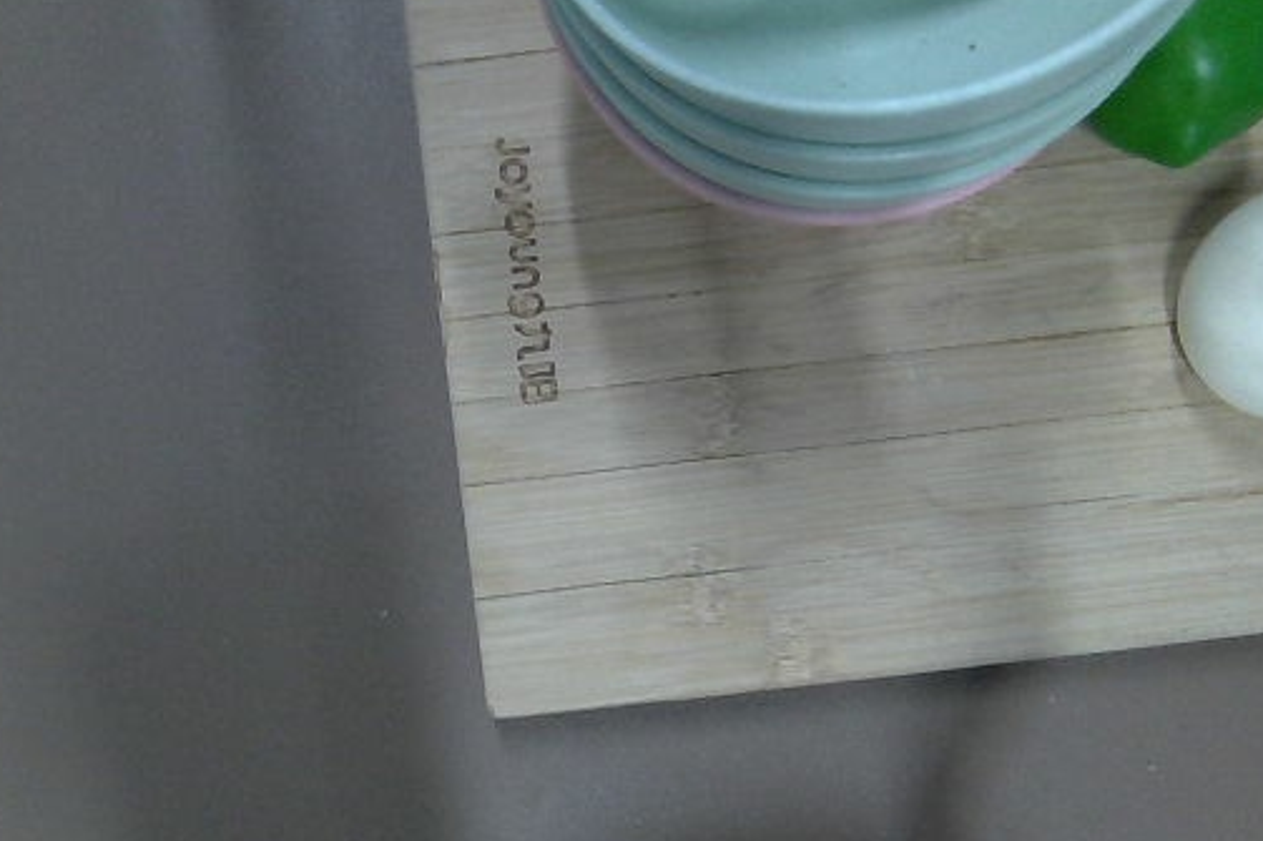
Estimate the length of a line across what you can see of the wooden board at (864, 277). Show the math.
Real span: about 20.1 cm
Edges: (445, 322), (1194, 242)
Span in the image = sqrt((1194 - 445)^2 + (322 - 242)^2) = 753 px
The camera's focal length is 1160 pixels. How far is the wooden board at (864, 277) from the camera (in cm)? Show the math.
Depth = focal length * real span / span in the image = 1160 * 20.1 / 753 = 31.0 cm
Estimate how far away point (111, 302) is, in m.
0.328
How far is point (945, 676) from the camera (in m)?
0.329
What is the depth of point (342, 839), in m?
0.332
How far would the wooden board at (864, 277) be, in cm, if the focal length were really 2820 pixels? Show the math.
Depth = focal length * real span / span in the image = 2820 * 20.1 / 753 = 75.3 cm
